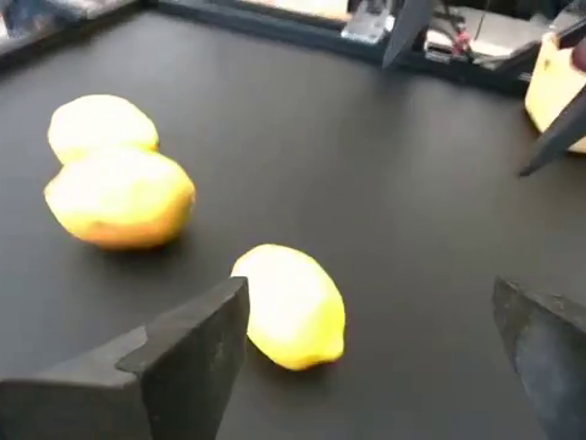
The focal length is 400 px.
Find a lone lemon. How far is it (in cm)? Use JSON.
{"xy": [293, 306], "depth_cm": 18.8}
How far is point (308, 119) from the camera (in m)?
0.403
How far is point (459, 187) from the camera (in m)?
0.355
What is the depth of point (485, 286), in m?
0.274
